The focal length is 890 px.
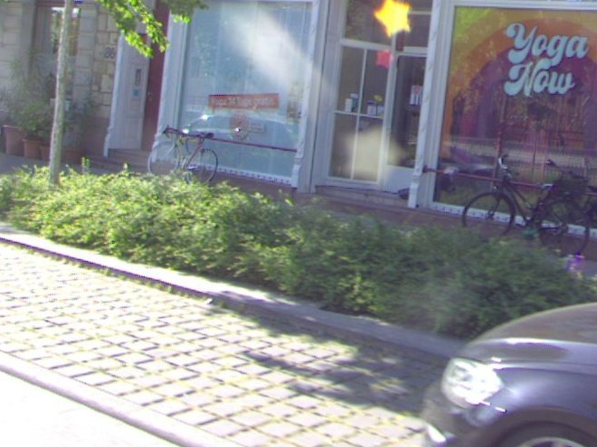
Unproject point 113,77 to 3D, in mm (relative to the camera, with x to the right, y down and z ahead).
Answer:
(-3376, -2686, 17688)

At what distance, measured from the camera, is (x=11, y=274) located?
7.93 m

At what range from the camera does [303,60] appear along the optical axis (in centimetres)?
1486

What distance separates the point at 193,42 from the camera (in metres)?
16.7

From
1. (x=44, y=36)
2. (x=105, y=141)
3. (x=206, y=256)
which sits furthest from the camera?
(x=44, y=36)

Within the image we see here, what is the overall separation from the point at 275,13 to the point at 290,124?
1.91m

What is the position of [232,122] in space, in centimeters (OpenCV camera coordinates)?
(-110, -170, 1594)

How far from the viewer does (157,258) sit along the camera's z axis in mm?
8390

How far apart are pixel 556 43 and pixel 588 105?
95 cm

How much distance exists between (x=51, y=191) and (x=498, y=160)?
211 inches

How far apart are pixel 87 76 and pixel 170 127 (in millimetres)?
2431

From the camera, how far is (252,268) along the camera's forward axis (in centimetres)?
776

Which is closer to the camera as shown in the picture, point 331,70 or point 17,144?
point 331,70

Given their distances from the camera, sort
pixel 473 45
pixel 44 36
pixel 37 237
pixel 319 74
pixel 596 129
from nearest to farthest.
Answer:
pixel 37 237 < pixel 596 129 < pixel 473 45 < pixel 319 74 < pixel 44 36

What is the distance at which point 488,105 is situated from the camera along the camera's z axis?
12.4 metres

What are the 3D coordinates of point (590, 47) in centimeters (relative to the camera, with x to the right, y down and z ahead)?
(384, -225, 1129)

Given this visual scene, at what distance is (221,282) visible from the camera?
25.7ft

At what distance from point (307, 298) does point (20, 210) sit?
3.90 metres

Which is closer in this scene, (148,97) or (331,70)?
(331,70)

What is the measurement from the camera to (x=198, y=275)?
8028 mm

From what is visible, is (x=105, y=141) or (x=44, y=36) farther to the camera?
(x=44, y=36)

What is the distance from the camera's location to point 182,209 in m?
8.80

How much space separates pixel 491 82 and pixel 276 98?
420 centimetres
